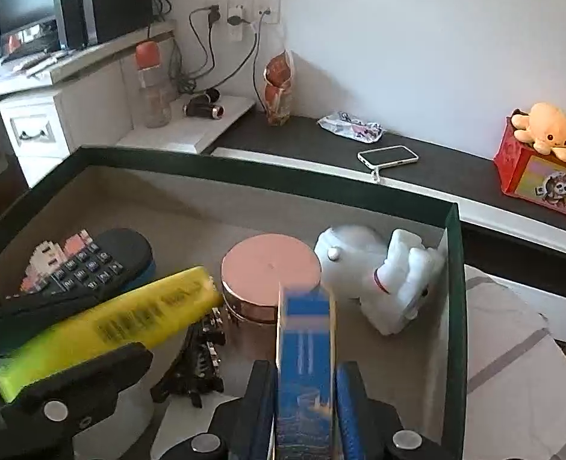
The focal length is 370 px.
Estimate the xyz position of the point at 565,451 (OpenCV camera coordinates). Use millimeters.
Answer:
(155, 115, 131)

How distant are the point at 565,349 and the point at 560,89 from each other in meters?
0.848

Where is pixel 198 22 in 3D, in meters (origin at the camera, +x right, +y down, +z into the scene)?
(-0.278, -0.685, 1.059)

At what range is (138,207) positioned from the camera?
272mm

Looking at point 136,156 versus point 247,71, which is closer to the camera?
point 136,156

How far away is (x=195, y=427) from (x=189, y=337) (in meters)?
0.044

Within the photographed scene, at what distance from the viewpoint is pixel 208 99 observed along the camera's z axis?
1111mm

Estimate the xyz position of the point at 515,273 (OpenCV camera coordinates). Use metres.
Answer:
(0.588, 0.094, 0.806)

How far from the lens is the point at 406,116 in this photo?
106.2 cm

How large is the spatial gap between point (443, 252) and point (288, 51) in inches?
40.38

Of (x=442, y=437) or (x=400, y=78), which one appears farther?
(x=400, y=78)

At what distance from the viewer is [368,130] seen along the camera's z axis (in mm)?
1060

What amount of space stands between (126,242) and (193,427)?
0.118m

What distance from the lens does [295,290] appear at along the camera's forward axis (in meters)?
0.127

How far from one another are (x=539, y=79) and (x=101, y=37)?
1.231 m

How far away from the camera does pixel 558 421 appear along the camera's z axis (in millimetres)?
145

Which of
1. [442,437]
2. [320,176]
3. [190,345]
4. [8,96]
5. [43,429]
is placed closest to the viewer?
[43,429]

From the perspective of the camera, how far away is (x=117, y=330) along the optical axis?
0.124 metres

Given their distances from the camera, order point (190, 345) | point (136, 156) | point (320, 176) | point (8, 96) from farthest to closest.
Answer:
point (8, 96), point (136, 156), point (320, 176), point (190, 345)

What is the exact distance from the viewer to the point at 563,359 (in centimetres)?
17.7

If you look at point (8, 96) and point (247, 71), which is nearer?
point (8, 96)

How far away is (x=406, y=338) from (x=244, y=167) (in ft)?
0.466

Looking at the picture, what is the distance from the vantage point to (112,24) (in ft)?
2.863
